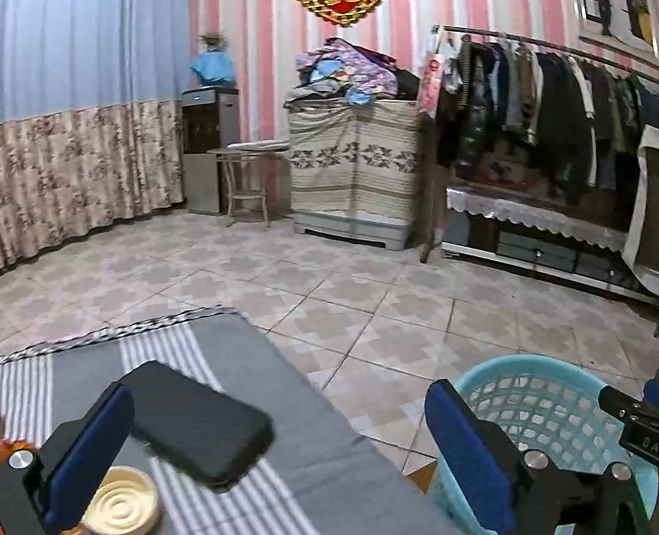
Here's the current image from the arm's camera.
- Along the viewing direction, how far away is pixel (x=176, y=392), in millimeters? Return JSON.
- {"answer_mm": 286}
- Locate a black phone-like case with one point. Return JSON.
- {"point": [196, 431]}
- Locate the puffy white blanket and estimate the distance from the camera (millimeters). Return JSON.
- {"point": null, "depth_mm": null}
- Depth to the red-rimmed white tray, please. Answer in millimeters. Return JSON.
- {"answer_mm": null}
